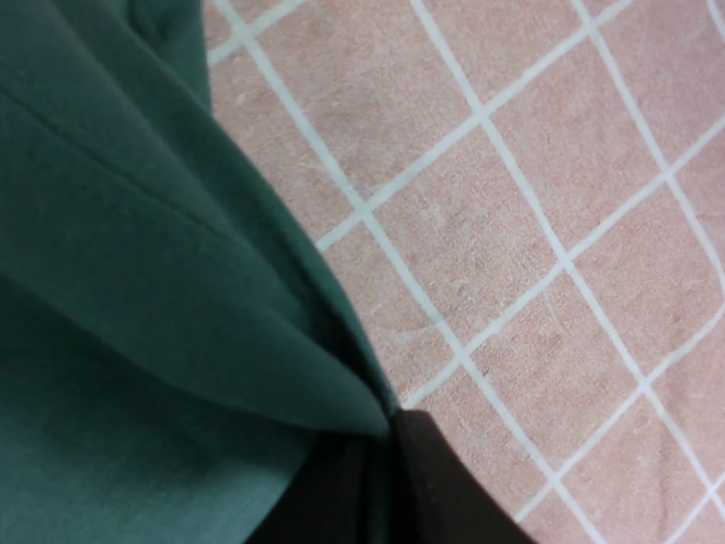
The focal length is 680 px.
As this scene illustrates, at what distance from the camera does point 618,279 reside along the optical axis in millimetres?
194

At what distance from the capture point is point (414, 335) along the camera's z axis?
6.69 inches

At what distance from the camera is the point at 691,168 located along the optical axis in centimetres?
20.0

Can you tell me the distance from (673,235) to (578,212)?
0.035 metres

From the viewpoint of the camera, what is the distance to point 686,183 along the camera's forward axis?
0.656 ft

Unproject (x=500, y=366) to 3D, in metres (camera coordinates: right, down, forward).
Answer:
(0.036, 0.025, 0.181)

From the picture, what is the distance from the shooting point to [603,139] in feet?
0.611

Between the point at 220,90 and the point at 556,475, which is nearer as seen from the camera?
the point at 220,90

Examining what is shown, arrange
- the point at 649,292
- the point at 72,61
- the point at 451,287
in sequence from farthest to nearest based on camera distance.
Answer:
the point at 649,292, the point at 451,287, the point at 72,61

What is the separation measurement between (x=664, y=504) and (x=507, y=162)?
0.118 m

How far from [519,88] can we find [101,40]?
0.331 feet

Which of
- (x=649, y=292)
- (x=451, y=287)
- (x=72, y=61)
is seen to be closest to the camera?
(x=72, y=61)

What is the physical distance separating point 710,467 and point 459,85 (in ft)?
0.476

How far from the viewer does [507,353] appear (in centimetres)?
18.2

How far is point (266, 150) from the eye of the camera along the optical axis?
0.150 m

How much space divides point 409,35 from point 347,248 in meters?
0.051

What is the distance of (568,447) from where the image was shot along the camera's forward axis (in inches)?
7.59

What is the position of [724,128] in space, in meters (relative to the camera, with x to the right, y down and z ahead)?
(0.106, -0.042, 0.203)

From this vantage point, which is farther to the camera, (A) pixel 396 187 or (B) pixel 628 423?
(B) pixel 628 423

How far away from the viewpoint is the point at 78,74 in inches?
4.42

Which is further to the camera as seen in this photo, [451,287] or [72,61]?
[451,287]

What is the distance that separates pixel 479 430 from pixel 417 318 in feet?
0.120

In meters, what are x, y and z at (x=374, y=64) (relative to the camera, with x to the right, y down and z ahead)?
(0.003, -0.047, 0.158)
